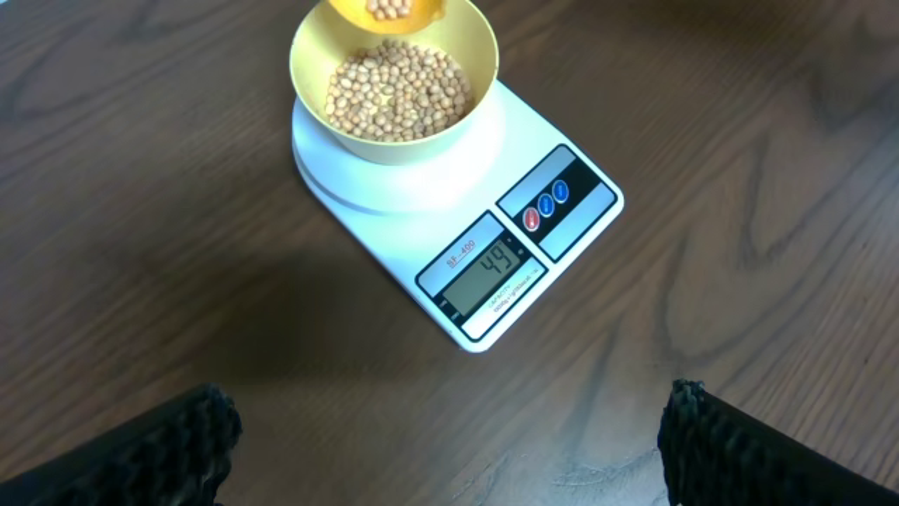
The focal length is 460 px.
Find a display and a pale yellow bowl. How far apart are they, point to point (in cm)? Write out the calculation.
Display: pixel (497, 262), depth ≈ 28.8 cm
Pale yellow bowl: pixel (329, 40), depth ≈ 28.4 cm
Offset across the image ≈ 17.4 cm
Depth offset = 28.8 − 28.4 = 0.4 cm
Straight-line distance = √(offset across the image² + depth offset²) = √(17.4² + 0.4²) = 17.4 cm
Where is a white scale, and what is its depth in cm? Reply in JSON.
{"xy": [475, 219], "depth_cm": 29.3}
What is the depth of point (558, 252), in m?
0.293
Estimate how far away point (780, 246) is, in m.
0.315
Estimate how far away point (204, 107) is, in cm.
34.3
